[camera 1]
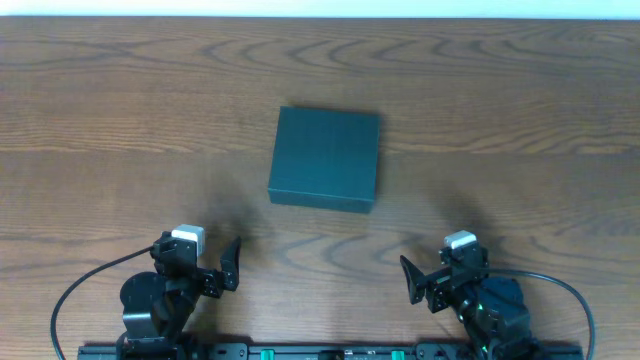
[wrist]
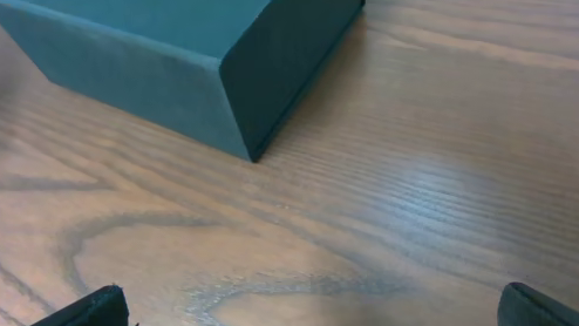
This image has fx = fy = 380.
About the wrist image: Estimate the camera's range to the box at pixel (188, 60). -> 7.3 inches
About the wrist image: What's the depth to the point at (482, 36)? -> 11.1 inches
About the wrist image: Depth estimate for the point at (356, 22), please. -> 12.4 inches
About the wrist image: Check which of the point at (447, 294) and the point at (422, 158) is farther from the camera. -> the point at (422, 158)
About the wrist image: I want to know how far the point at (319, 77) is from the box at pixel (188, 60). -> 4.8 inches
